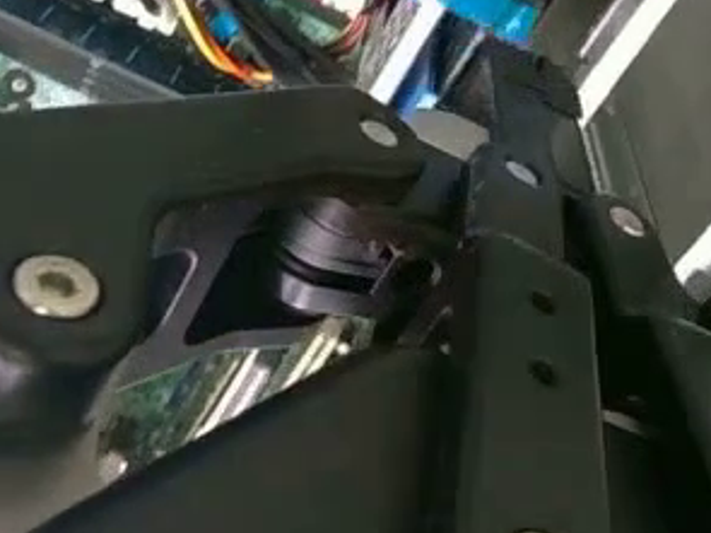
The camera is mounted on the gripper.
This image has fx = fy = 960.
Estimate how far from the lens pixel (702, 141) is. In centimetres, please. Just the number.
26.2
Along the viewing direction, how far away is pixel (488, 225) in centimetres? Just the number.
10.6
I want the one farther from the camera, pixel (140, 27) or pixel (336, 432).
pixel (140, 27)
How far apart are pixel (702, 141) and pixel (488, 225) in real space, point to point in centimetres? Just the number.
17.9
